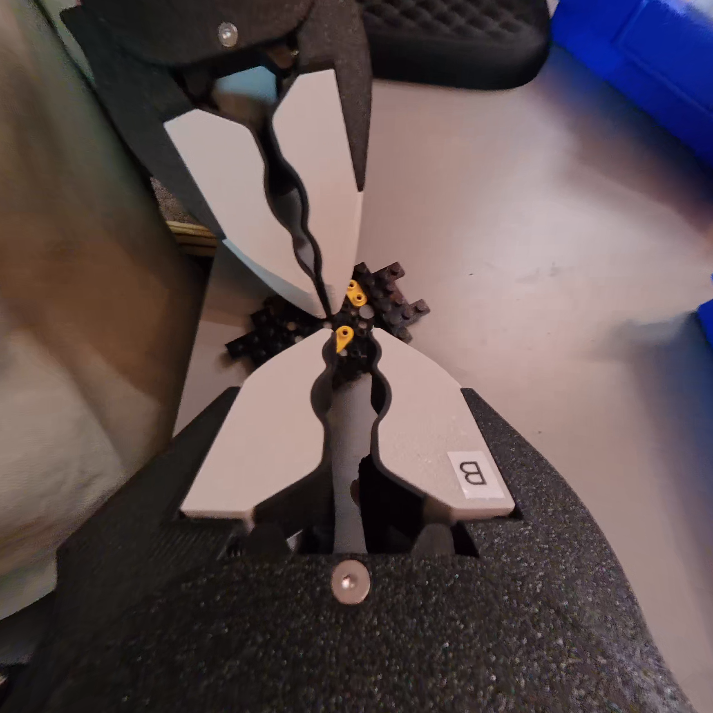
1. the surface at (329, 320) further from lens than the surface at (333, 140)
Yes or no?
yes
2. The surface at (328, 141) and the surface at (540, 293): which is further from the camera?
the surface at (540, 293)
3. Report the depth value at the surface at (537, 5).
0.222 metres
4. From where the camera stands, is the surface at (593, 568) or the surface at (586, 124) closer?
the surface at (593, 568)
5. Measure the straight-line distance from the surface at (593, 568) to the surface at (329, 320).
0.134 metres
